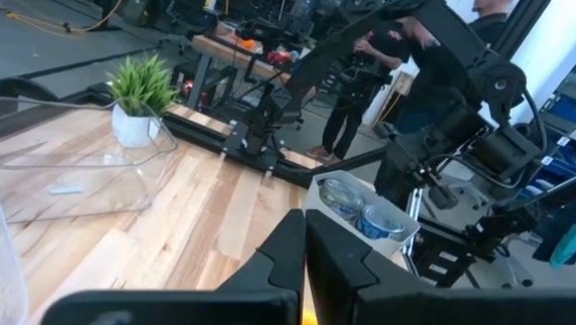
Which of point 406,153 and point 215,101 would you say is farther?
point 215,101

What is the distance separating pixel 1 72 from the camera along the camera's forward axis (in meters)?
2.219

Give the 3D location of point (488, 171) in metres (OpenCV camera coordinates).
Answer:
(0.291, 0.013, 0.481)

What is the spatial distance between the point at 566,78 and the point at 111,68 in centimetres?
524.1

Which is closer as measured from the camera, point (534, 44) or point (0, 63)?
point (0, 63)

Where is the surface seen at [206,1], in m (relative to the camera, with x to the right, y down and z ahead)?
(-0.922, -1.812, 3.650)

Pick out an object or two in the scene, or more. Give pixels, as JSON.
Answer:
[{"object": "person", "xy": [388, 41]}]

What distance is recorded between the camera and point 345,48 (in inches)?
23.37

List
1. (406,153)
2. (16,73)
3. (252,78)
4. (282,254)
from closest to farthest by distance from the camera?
(282,254) < (406,153) < (252,78) < (16,73)

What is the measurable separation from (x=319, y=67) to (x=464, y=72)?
0.250 m

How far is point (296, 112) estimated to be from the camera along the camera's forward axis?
2.235ft

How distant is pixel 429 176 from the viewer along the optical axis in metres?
0.512

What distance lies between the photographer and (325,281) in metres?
0.080

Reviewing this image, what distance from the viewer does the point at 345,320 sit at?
0.066 meters

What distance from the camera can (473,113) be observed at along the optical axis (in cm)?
48.3

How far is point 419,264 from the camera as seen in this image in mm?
800

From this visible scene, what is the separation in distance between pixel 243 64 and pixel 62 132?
136.4 cm

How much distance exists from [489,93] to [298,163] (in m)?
0.469
